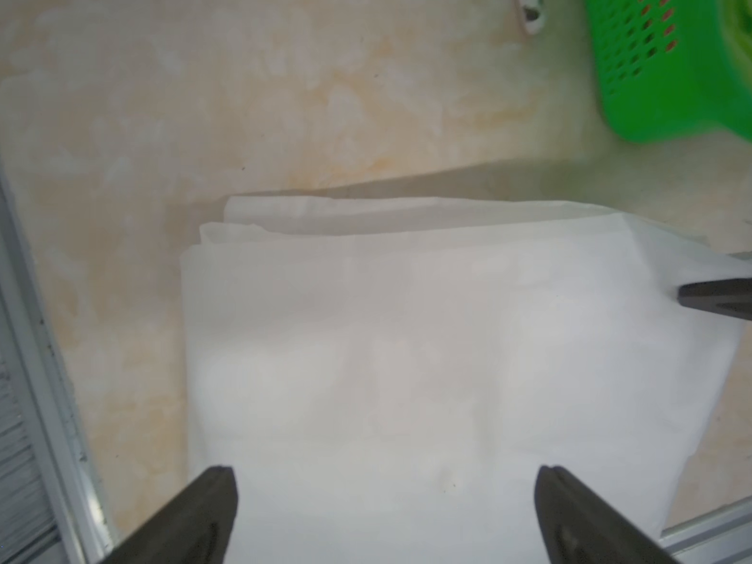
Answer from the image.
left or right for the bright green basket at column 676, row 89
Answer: Confirmed: right.
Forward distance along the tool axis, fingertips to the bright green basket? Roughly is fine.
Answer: The bright green basket is 14cm ahead.
